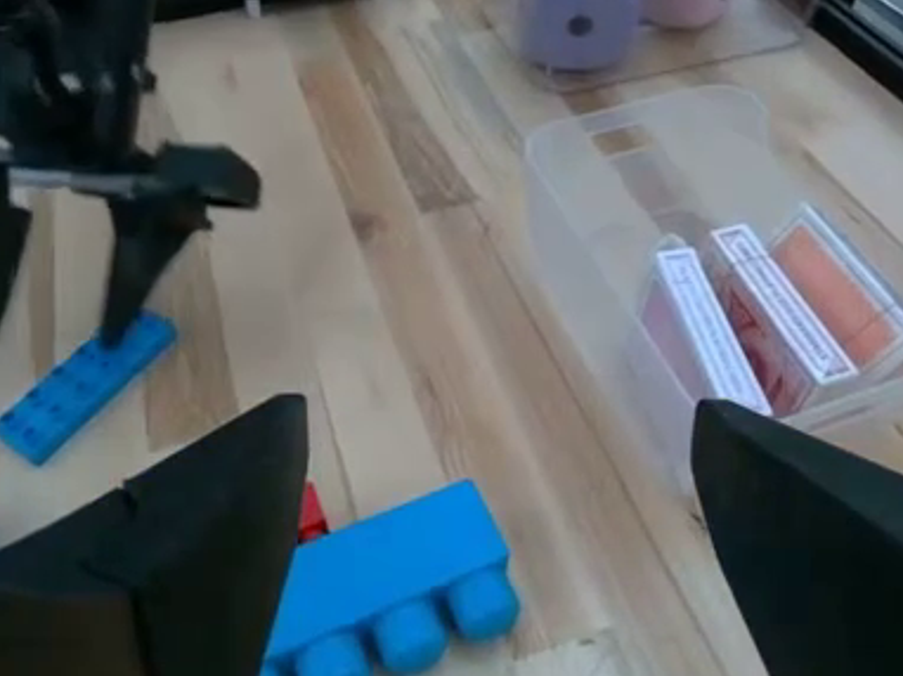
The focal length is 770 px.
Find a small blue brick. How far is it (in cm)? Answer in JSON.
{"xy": [91, 377], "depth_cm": 39.4}
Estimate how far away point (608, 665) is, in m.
0.310
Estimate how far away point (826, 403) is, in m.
0.311
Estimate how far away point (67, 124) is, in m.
0.345
